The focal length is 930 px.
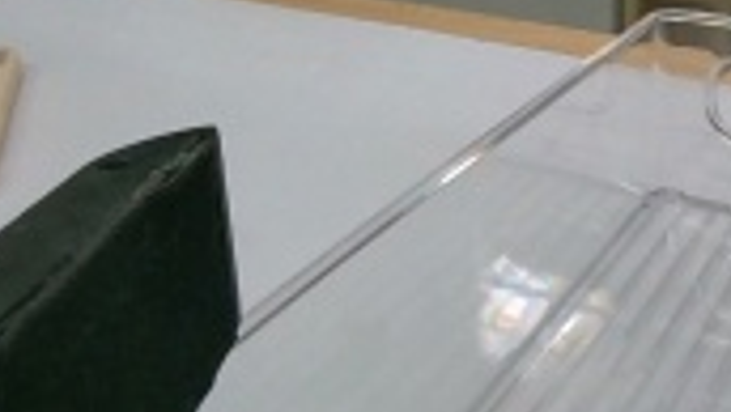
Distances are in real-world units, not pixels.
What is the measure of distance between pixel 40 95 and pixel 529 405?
0.335 m

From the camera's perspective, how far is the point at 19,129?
0.460m

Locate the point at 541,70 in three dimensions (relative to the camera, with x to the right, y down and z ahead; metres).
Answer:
(0.090, -0.069, 0.465)

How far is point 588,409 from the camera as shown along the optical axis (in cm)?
24.3

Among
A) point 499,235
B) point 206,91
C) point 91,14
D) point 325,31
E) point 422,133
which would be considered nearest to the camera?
point 499,235

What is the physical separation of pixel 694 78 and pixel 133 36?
36.5 cm

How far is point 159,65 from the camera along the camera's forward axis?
1.696ft

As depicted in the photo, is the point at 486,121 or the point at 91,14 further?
the point at 91,14

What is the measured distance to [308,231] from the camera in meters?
0.347

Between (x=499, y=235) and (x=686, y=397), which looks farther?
(x=499, y=235)

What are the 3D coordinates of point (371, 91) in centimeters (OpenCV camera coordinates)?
(0.4, -5.7, 46.2)

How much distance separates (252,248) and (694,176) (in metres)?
0.161

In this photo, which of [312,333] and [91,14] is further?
[91,14]

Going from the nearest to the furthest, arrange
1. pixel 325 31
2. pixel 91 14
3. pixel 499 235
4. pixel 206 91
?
pixel 499 235
pixel 206 91
pixel 325 31
pixel 91 14

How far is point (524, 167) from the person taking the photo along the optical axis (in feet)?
0.907

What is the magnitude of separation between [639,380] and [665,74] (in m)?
0.114

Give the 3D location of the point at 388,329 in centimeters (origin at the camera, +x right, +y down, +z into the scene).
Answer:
(0.7, 3.0, 23.8)

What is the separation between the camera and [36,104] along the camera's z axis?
487 mm

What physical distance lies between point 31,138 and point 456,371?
0.269 m

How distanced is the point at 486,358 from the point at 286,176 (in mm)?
151

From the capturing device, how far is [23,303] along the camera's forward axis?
6.9cm

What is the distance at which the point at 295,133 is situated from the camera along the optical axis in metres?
0.423

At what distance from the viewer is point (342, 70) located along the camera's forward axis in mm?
489
